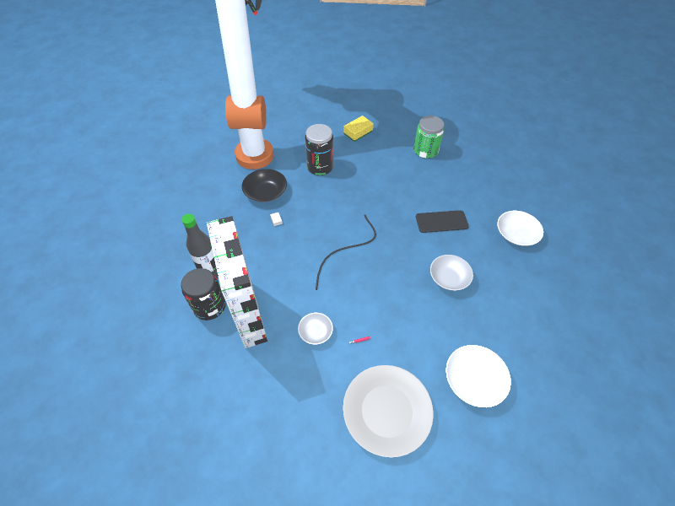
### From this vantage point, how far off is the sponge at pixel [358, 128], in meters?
1.51

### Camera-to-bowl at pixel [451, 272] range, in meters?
1.20

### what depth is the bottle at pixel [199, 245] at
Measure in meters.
1.06

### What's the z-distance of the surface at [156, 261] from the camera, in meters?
1.22

